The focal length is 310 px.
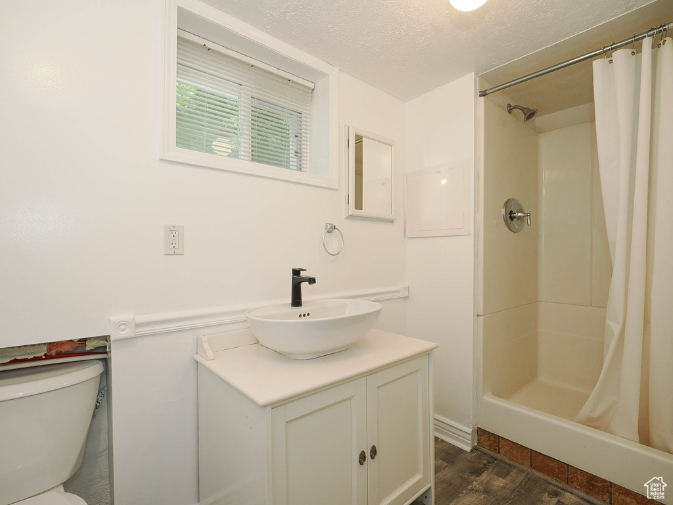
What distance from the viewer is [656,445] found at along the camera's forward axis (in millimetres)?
1330

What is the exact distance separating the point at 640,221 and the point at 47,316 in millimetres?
2323

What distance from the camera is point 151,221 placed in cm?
117

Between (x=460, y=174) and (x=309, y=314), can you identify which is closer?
(x=309, y=314)

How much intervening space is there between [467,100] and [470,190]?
54cm

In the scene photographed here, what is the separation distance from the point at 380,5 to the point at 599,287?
7.57 ft

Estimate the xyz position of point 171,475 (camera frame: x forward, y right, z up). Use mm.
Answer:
(1202, -637, -860)

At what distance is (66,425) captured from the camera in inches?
37.9

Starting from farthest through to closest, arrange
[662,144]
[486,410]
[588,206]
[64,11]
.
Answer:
[588,206] → [486,410] → [662,144] → [64,11]

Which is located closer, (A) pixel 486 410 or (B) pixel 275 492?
(B) pixel 275 492

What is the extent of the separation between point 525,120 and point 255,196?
6.32 ft

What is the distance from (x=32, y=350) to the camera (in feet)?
3.31

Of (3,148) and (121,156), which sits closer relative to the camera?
(3,148)

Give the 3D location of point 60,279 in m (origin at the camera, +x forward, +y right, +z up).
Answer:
(1.01, -0.90, -0.09)

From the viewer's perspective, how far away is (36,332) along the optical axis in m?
0.98

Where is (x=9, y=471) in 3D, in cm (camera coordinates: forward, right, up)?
(87, -91, -61)

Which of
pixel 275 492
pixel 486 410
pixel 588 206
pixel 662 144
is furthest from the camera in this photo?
pixel 588 206

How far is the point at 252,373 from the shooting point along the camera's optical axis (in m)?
1.04

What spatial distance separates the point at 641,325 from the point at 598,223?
3.74ft

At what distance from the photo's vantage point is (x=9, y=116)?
3.09 feet

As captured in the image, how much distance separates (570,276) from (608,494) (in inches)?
57.0

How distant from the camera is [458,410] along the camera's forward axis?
6.11 ft

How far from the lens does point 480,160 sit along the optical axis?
1846mm
